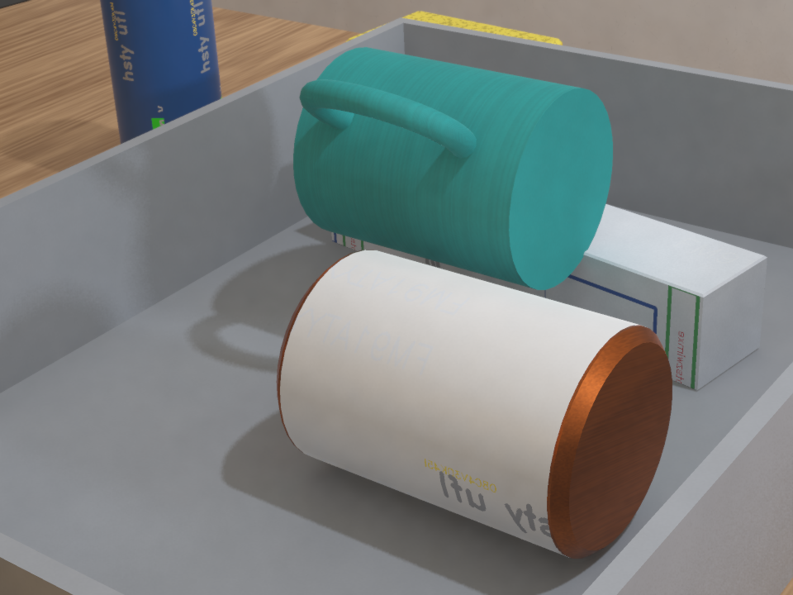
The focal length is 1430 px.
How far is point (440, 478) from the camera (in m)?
0.44
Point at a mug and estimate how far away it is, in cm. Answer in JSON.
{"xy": [463, 180], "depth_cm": 50.0}
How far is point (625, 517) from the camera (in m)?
0.45
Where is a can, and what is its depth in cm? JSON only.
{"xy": [477, 398], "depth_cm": 42.2}
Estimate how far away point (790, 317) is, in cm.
57.7
